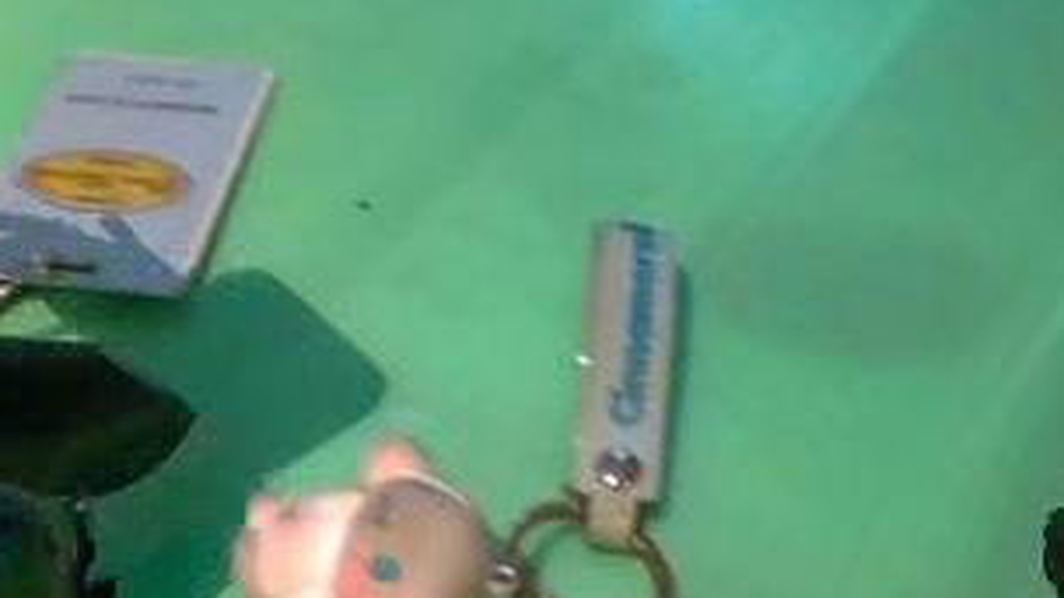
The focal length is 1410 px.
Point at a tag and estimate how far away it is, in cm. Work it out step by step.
Location: (628, 344)
Endpoints: (584, 383), (671, 389)
Apparent size = √((671 - 584)² + (389 - 383)²) = 87 px
Physical size ≈ 1.5 cm
Distance from the camera = focal length × physical size / apparent size = 1410 × 1.5 / 87 = 24.3 cm
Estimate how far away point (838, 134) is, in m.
0.296
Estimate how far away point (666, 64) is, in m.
0.316
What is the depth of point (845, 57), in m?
0.315
